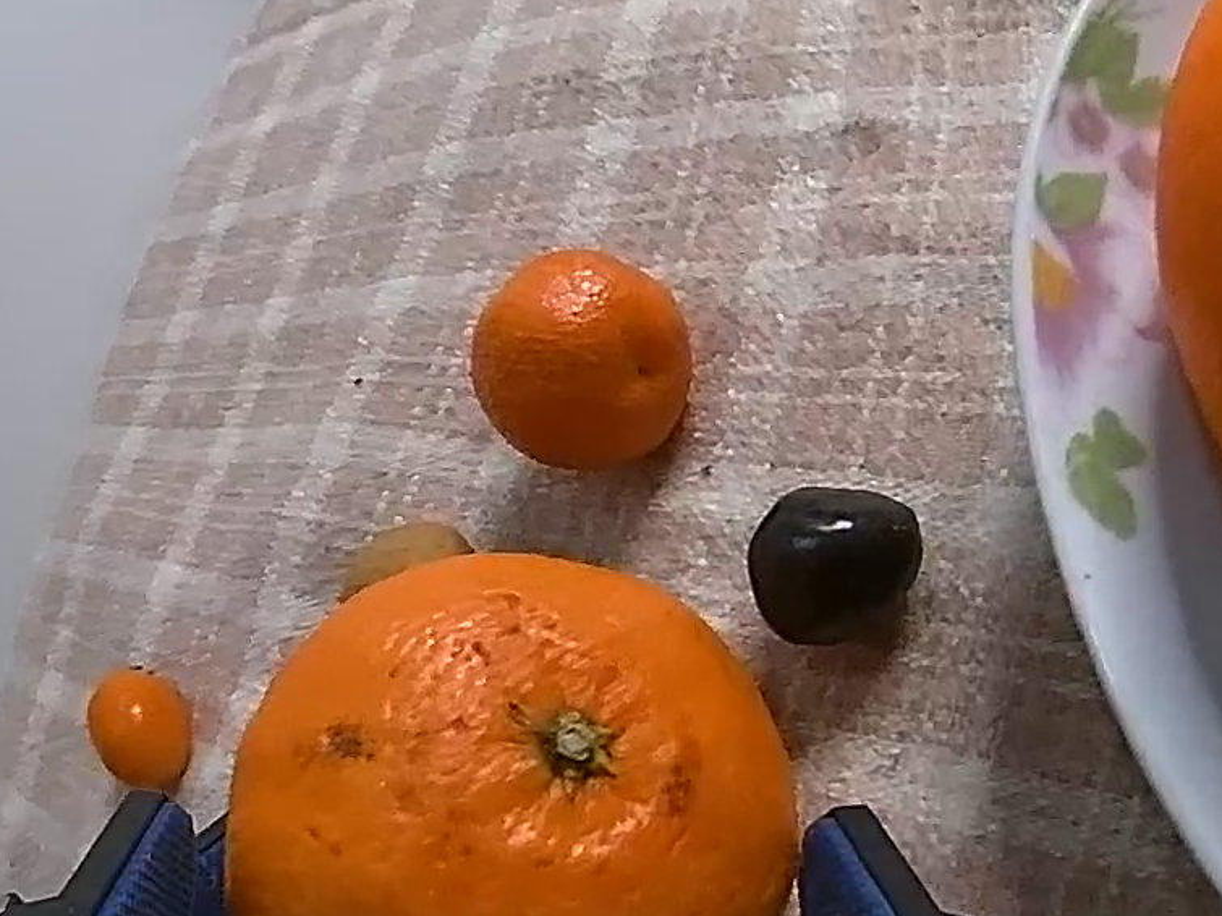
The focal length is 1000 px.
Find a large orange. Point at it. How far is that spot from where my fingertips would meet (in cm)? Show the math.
Where the fingertips would meet: at (491, 831), depth ~ 12.9 cm
Large orange: at (510, 777), depth ~ 10.3 cm
Forward = object depth - fingertip depth = 10.3 - 12.9 = -2.6 cm
Right of the fingertips ~ 0.2 cm
Down from the fingertips ~ -1.3 cm
Straight-line distance = sqrt(forward**2 + right**2 + down**2) = sqrt((-2.6)**2 + 0.2**2 + (-1.3)**2) = 2.9 cm
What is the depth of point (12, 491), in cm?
33.4
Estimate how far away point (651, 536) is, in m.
0.17
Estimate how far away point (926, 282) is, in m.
0.15
